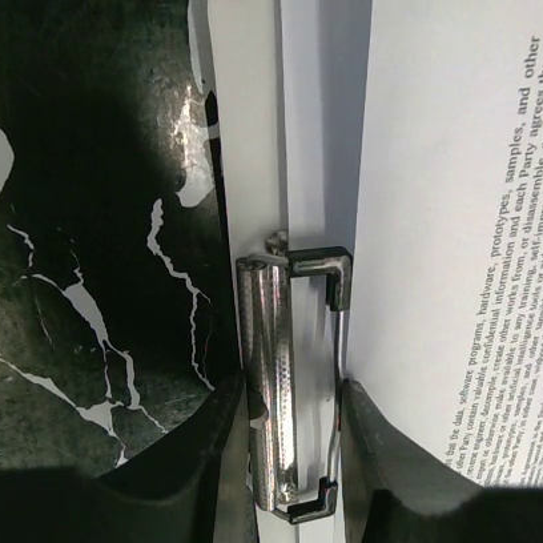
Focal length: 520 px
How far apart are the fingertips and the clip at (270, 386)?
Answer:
0.011 metres
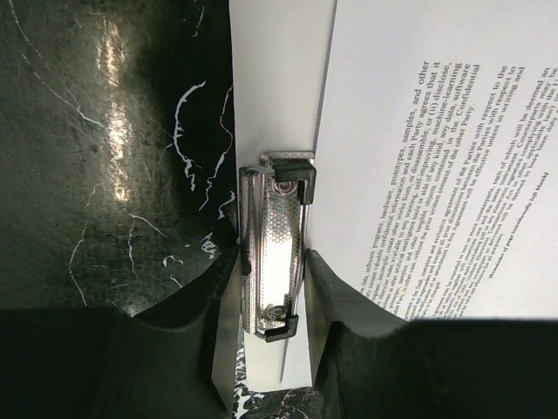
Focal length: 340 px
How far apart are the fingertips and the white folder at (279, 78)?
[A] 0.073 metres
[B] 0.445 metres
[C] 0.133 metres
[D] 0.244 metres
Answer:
A
